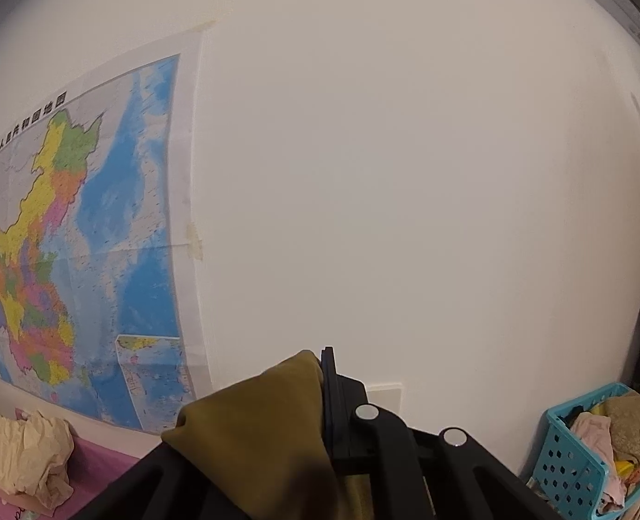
[INFO] the point at <330, 478> range from camera: 5.7 cm
[INFO] the point at <185, 360> vs the point at <379, 417> nearer: the point at <379, 417>
[INFO] measured depth of the point at <205, 172>: 29.2 cm
